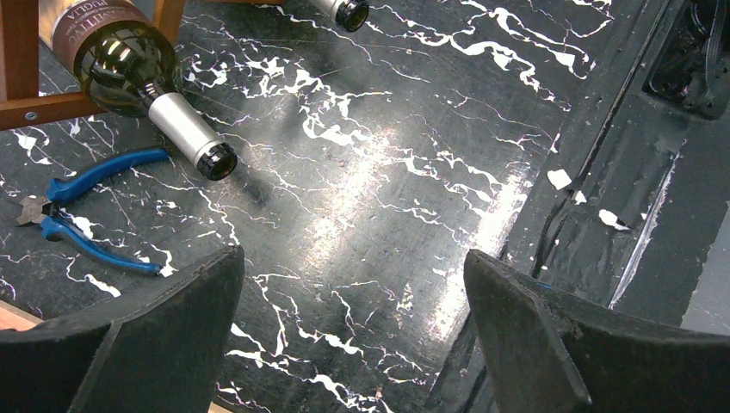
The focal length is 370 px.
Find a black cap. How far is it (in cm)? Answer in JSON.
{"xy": [216, 163], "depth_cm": 26.1}
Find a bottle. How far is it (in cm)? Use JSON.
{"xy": [113, 49], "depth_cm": 26.1}
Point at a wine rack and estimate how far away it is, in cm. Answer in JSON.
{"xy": [28, 109], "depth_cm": 27.3}
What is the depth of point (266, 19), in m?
0.382
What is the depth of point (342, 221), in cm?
33.8
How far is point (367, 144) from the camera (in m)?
0.352
